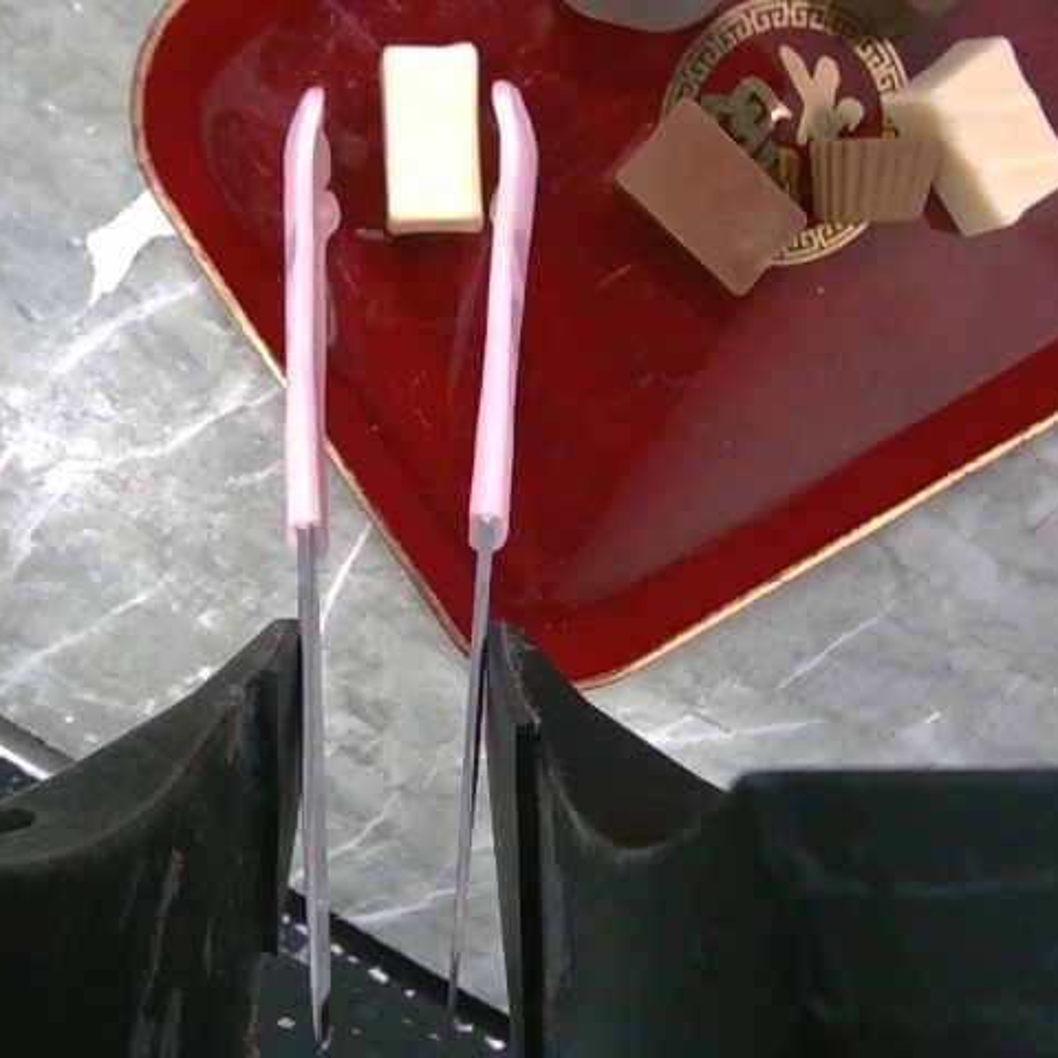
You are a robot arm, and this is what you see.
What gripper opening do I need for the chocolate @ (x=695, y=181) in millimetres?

21

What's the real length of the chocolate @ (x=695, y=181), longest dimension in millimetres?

35

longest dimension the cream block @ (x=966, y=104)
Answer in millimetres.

36

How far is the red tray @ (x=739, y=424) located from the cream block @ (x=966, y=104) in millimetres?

78

